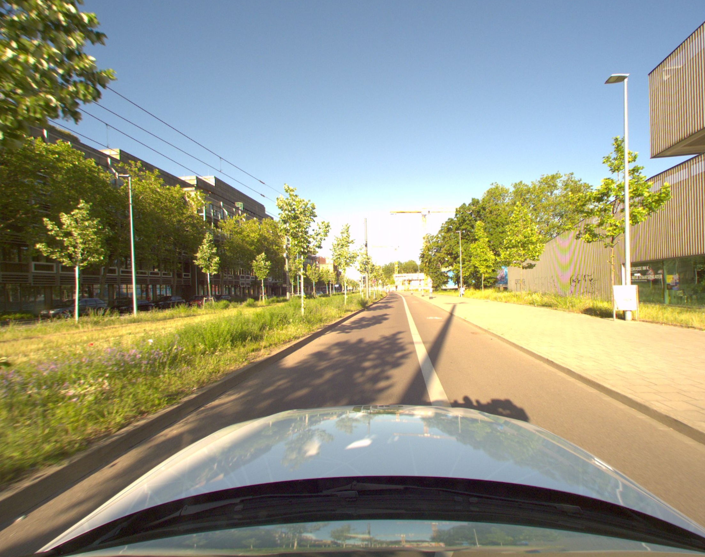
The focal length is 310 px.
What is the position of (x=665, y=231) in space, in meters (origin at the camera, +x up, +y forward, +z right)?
(2.60, 16.18, 17.55)

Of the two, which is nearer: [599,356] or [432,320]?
[599,356]

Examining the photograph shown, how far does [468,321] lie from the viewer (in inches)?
523

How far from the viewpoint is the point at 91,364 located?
4955 mm

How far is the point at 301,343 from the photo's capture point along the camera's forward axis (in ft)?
27.6

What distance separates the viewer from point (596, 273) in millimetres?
23248

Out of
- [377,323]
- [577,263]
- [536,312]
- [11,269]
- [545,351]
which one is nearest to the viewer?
[545,351]

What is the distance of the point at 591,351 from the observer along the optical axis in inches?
246

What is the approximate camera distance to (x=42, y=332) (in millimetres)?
12621

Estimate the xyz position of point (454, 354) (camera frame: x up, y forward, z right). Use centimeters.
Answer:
(-174, 695, 238)

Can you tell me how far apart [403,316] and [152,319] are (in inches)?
512

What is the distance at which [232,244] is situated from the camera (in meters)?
56.2

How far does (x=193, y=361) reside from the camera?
6128 millimetres

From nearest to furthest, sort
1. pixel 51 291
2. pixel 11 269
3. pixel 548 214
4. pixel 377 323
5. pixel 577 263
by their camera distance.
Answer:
1. pixel 377 323
2. pixel 577 263
3. pixel 11 269
4. pixel 51 291
5. pixel 548 214

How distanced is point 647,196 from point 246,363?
15.9 meters

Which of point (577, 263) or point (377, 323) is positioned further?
point (577, 263)

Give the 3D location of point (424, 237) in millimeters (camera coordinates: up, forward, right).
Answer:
(9353, 71843, 17161)

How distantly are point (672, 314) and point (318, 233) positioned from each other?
13.0 meters

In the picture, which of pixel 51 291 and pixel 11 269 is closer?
pixel 11 269

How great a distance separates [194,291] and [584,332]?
204ft

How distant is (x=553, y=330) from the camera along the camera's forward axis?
360 inches

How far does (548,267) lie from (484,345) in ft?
100

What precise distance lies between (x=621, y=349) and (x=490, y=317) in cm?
768
